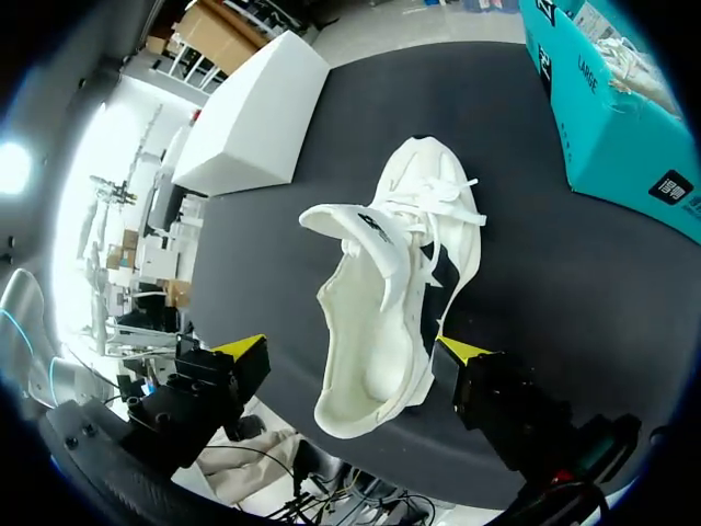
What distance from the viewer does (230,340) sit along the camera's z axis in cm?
42.2

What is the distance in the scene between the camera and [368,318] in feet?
0.579

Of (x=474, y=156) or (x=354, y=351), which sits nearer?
(x=354, y=351)

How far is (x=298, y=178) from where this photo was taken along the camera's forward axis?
370 mm

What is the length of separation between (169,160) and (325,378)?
1706 millimetres

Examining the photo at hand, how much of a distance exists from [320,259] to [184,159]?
1.454 feet

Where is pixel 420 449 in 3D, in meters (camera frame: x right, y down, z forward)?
(0.081, 0.228, 0.198)

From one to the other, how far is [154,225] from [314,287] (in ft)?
5.655

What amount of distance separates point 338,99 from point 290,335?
1.364 ft

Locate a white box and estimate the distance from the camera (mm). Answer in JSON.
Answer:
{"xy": [256, 115], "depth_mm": 284}

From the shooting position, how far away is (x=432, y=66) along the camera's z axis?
26.1 centimetres

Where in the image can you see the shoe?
(382, 296)

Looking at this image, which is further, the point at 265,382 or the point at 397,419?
the point at 265,382

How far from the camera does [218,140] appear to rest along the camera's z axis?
0.276 metres

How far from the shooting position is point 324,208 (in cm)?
10.7

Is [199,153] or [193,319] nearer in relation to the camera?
[199,153]

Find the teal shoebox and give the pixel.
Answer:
[624,132]

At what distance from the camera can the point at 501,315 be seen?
0.615ft

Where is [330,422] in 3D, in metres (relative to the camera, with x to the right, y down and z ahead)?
(-0.017, 0.123, 0.142)

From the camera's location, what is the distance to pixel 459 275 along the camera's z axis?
7.49 inches
